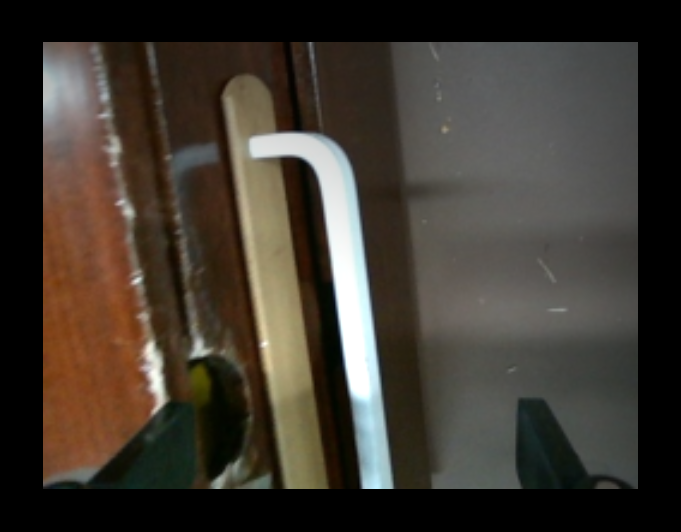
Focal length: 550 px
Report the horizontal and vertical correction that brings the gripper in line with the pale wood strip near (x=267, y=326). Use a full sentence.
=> Lining up the fingers on the pale wood strip near (x=267, y=326) means moving them 1.2 inches to the left and 0.8 inches up.
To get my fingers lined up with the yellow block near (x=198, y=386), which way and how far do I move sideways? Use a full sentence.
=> To be in line with the yellow block near (x=198, y=386), the fingertips should slide 1.7 inches to the left.
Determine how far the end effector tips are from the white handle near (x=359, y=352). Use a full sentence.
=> The separation between the fingertips and the white handle near (x=359, y=352) measures 0.8 inches.
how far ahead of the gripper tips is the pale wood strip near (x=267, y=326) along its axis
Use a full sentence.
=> Measured along the approach axis, the fingertips are short of the pale wood strip near (x=267, y=326) by 0.6 inches.
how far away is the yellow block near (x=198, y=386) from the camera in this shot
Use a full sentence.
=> The depth of the yellow block near (x=198, y=386) is 6.0 inches.
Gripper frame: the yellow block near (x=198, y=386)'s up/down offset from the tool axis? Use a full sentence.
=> On the wrist cam picture, the yellow block near (x=198, y=386) is away from where the fingers aim, vertically, by 0.5 inches up.
